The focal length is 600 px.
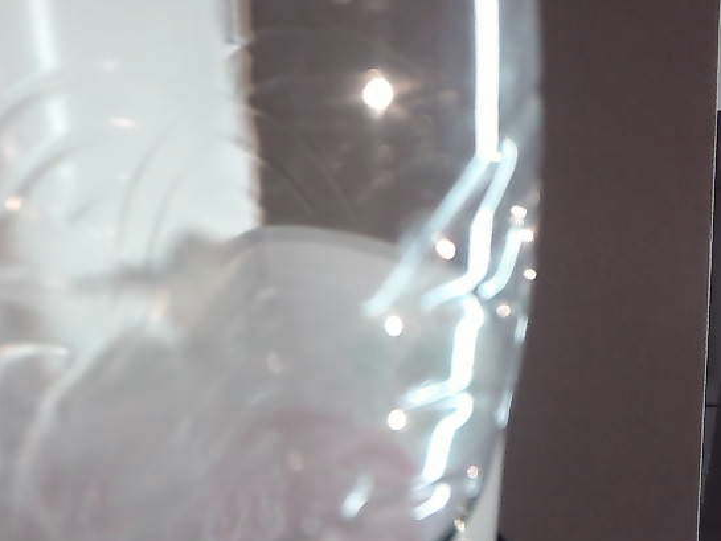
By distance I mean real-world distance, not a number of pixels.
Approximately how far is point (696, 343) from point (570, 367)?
7.1 cm

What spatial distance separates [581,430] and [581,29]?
224 mm

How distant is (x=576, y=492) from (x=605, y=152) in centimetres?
19.5

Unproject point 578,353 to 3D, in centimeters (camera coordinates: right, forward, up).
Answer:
(12.5, 34.9, -4.8)

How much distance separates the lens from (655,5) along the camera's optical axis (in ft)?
1.091

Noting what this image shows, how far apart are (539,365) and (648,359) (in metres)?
0.061

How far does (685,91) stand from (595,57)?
0.173ft

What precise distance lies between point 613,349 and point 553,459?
0.237 ft

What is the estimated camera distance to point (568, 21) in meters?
0.333

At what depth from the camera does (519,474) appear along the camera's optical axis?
1.153 feet

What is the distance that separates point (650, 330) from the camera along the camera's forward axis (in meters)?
0.347

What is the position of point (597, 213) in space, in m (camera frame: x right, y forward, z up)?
(0.133, 0.344, 0.032)

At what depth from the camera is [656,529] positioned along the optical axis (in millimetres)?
355

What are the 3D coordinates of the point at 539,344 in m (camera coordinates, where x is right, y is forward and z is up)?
(0.102, 0.348, -0.043)

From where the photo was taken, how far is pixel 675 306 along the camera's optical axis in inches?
13.64

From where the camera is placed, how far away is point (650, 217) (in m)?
0.343

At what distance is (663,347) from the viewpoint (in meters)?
0.348

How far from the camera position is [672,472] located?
35.3 cm
